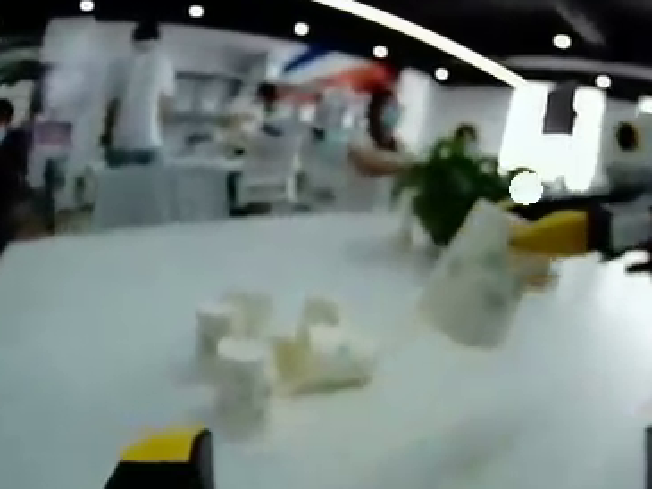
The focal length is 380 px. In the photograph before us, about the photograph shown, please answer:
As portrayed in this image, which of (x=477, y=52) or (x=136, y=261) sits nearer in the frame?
(x=136, y=261)

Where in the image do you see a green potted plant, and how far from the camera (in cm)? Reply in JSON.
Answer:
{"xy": [454, 190], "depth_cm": 77.4}

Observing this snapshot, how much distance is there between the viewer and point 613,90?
12.809 feet

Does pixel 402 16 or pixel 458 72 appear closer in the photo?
pixel 402 16

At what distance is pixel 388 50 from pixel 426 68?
2.677 feet

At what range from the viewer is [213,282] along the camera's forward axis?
0.684 m

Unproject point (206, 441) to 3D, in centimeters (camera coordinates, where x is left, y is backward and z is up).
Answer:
(4.1, -10.3, -5.9)

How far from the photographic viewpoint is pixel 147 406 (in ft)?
1.136

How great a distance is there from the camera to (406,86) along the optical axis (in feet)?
19.811

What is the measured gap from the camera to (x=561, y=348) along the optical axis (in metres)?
0.506

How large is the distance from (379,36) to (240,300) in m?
6.069

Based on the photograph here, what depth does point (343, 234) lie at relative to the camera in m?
1.110

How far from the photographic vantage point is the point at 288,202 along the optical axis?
3.119m

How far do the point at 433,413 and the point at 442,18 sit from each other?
4.906m

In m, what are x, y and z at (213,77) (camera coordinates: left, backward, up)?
(1.592, -4.567, 2.178)

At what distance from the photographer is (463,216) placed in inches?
31.37

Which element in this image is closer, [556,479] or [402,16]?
[556,479]

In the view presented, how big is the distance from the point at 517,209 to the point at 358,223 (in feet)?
3.275
